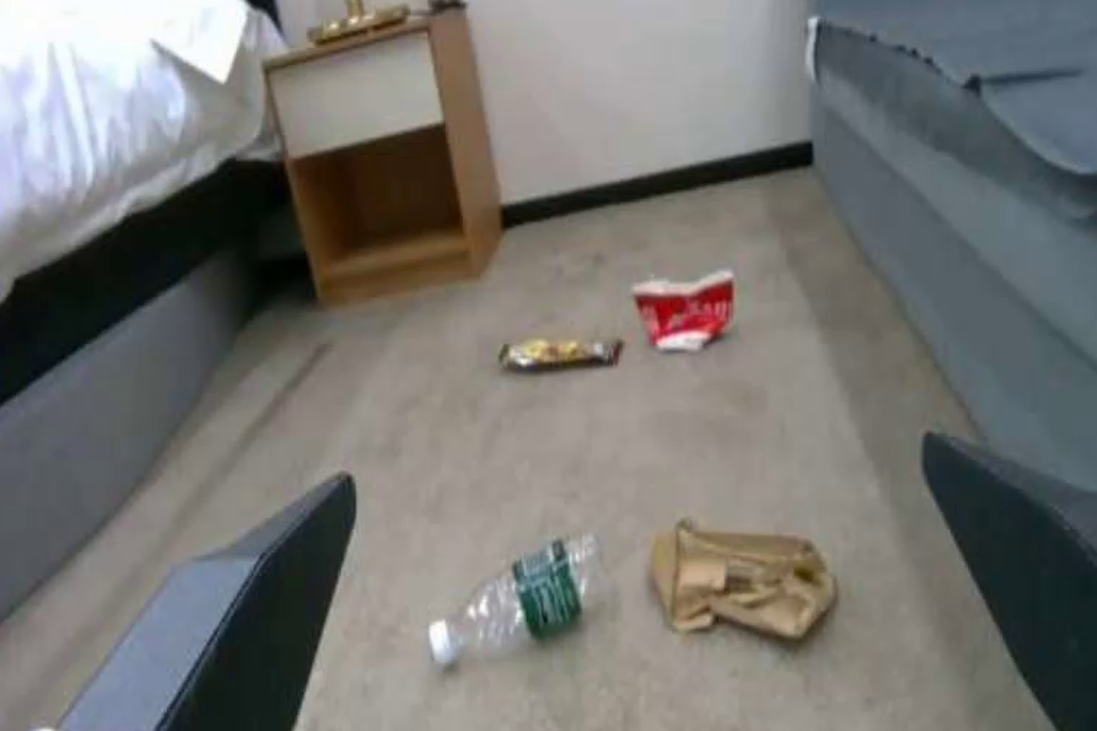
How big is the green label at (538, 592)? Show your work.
Real size ≈ 5.1 cm
Opposite edges: (520, 598), (573, 583)
Apparent size = √((573 - 520)² + (598 - 583)²) = 55 px
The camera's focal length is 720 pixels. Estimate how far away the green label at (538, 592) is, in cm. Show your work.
Distance from the camera = focal length × real size / apparent size = 720 × 5.1 / 55 = 66.8 cm
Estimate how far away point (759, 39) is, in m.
1.739
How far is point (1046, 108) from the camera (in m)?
0.592
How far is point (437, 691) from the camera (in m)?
0.680
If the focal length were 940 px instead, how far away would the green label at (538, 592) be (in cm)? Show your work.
Distance from the camera = focal length × real size / apparent size = 940 × 5.1 / 55 = 87.2 cm
